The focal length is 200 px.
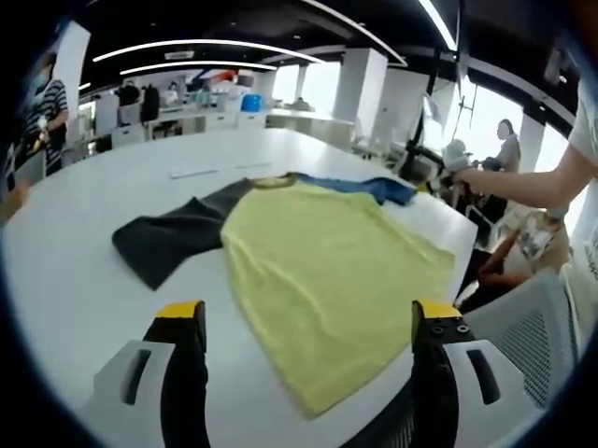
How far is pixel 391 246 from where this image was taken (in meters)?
0.315

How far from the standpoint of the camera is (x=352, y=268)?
262 mm

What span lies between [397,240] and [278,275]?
0.737ft

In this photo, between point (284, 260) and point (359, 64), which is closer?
point (284, 260)

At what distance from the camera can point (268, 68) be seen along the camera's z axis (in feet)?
17.160

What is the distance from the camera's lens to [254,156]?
0.608m

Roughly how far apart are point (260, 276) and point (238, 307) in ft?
0.155

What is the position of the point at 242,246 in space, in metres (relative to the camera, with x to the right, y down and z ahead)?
(-0.087, 0.037, 0.256)

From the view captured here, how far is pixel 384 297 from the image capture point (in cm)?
22.4

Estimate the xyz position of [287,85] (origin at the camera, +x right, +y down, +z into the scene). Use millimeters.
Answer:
(-636, -4306, 5304)

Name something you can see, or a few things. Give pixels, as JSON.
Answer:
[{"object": "white table", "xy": [75, 280]}, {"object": "mesh chair", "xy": [523, 336]}]

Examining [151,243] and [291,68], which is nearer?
[151,243]

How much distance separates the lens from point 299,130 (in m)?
3.048

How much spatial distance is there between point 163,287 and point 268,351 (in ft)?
0.468

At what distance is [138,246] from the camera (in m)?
0.200

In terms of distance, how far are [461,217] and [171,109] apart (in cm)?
539.8

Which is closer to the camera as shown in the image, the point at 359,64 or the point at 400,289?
the point at 400,289

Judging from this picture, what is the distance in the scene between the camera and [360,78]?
11.145 feet
